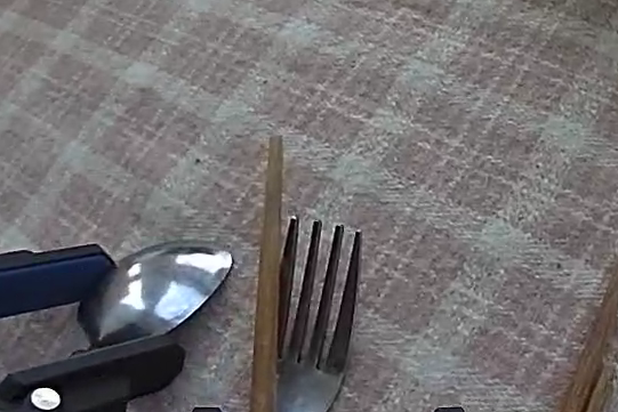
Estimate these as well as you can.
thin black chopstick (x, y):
Thin black chopstick not visible.
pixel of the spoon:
[160, 292]
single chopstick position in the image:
[262, 401]
